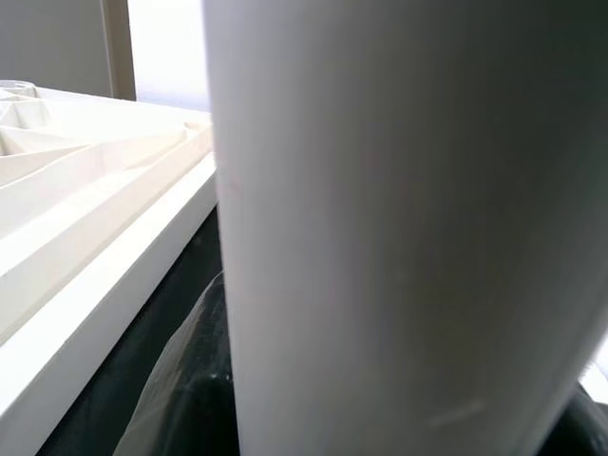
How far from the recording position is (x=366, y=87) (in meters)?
0.05

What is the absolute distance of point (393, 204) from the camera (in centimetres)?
5.0

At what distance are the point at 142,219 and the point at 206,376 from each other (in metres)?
0.21

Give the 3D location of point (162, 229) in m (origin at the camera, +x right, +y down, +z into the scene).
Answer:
(-0.089, 0.006, 0.246)

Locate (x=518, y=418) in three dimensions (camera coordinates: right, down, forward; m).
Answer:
(0.035, 0.032, 0.062)

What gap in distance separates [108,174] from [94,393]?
244 mm

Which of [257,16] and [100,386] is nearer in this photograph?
[257,16]

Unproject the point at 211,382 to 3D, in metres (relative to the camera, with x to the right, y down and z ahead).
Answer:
(-0.015, 0.026, 0.062)

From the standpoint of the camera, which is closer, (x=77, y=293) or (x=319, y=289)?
(x=319, y=289)

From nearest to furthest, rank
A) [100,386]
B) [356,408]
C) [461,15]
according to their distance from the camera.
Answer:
[461,15]
[356,408]
[100,386]

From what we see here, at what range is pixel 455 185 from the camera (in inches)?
1.88

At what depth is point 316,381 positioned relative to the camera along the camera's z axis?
2.44 inches

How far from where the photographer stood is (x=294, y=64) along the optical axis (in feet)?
0.16

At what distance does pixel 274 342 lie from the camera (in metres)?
0.06

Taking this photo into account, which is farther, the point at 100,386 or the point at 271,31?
the point at 100,386

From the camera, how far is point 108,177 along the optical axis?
34.5cm

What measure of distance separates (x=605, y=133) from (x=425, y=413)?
0.153ft

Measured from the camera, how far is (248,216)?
6.1 cm

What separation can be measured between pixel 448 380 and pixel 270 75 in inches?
2.03

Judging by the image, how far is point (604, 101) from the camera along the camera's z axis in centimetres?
4.4

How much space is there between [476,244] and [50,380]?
161mm

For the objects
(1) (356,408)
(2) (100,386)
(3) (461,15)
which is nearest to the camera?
(3) (461,15)
